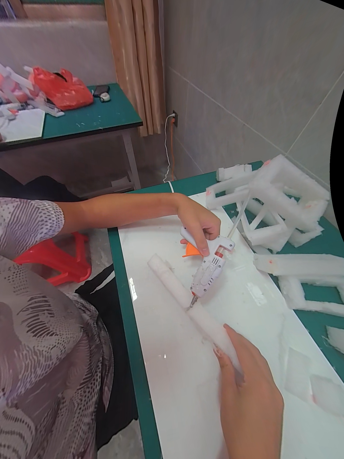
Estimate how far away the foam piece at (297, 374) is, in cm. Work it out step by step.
Edges: (289, 347), (309, 401)
Real size ≈ 9.5 cm
Apparent size = √((309 − 289)² + (401 − 347)²) = 58 px
Focal length ≈ 150 px
Distance = focal length × real size / apparent size = 150 × 9.5 / 58 = 24.6 cm
